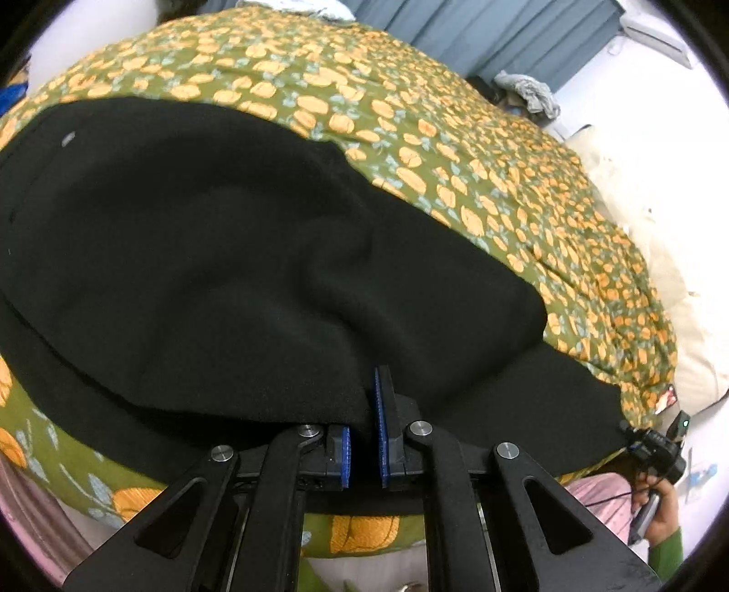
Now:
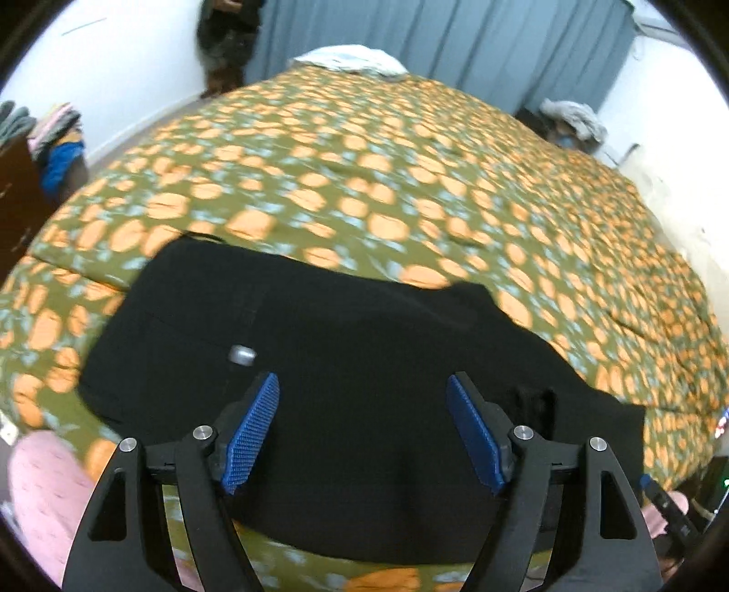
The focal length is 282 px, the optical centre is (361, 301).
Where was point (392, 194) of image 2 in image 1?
[274, 89]
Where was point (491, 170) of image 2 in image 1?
[410, 98]
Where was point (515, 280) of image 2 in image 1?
[401, 177]
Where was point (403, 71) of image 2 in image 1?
[351, 18]
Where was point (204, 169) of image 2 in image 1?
[107, 77]
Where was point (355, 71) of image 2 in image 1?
[299, 12]
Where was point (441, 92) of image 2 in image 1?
[386, 41]
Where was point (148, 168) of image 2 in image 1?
[64, 84]
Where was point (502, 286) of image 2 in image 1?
[381, 176]
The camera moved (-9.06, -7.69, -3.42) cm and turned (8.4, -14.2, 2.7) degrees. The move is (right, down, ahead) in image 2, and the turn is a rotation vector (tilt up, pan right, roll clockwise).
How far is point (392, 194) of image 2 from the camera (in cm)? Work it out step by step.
In image 1: (274, 89)
Lens distortion: too large to triangulate
Depth ≈ 36.5 cm
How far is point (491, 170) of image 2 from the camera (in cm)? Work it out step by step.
In image 1: (410, 98)
Lens distortion: too large to triangulate
Depth ≈ 56.4 cm
